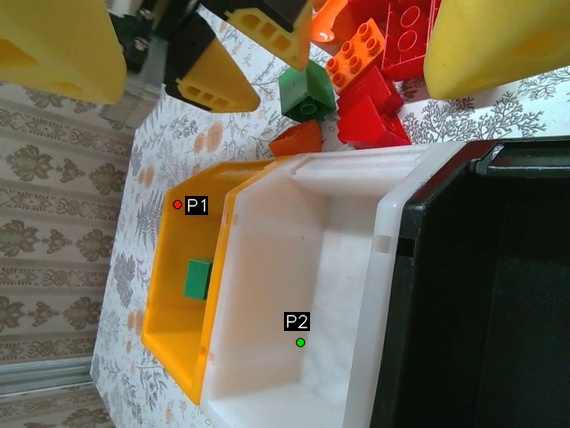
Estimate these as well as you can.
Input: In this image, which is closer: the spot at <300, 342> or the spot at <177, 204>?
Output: The spot at <300, 342>
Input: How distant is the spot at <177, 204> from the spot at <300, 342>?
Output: 163 millimetres
